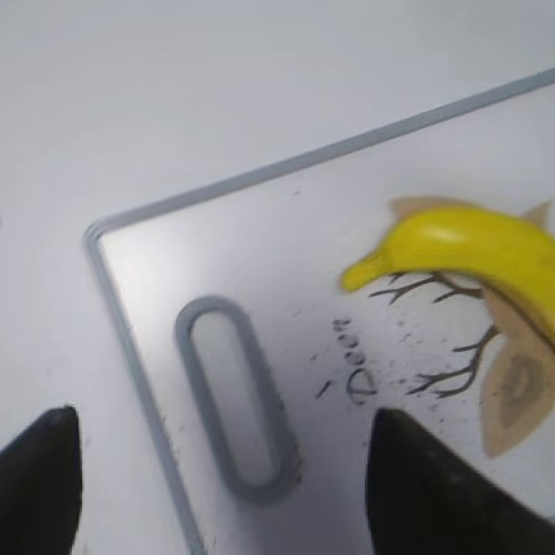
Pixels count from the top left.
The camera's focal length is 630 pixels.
sideways alignment to the banana seen at x=517, y=276 = Right: 14cm
depth at the banana seen at x=517, y=276 = 30cm
